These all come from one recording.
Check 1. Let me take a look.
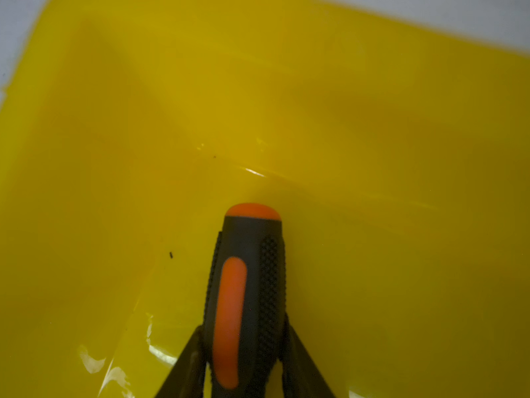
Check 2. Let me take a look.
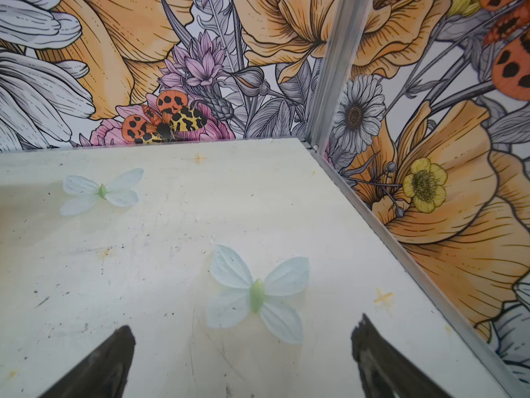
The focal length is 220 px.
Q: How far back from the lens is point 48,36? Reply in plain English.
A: 292 millimeters, roughly.
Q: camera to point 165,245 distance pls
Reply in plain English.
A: Somewhere near 231 millimeters.
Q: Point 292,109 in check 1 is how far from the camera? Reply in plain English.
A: Somewhere near 64 millimeters.
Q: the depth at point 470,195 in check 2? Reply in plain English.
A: I'd say 265 millimeters.
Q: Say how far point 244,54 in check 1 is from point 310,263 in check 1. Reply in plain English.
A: They're about 82 millimeters apart.
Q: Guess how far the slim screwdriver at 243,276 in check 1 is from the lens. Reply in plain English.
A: It's roughly 72 millimeters from the lens.
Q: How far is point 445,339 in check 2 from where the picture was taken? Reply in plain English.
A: Roughly 207 millimeters.
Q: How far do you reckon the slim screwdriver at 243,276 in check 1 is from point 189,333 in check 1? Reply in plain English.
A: approx 56 millimeters
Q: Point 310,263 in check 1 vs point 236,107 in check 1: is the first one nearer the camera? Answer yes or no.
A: no
